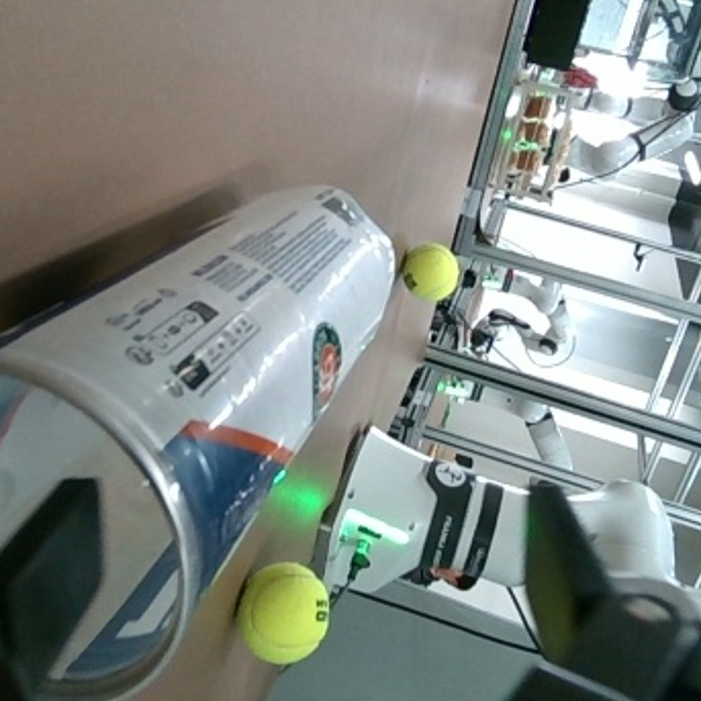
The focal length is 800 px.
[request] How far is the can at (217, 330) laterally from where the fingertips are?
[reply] My estimate is 2.5 cm to the left.
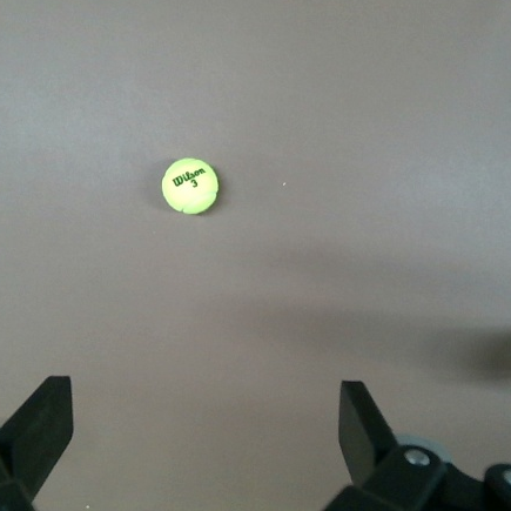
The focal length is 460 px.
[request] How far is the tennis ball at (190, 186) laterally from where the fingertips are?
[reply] My estimate is 4.3 cm to the left.
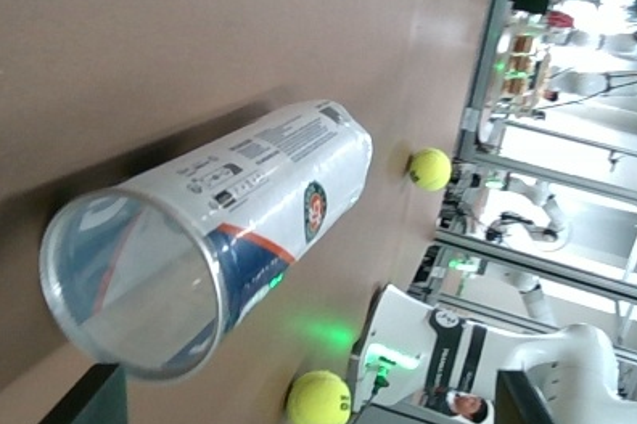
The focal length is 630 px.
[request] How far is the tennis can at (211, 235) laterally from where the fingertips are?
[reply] My estimate is 3.9 cm to the left.
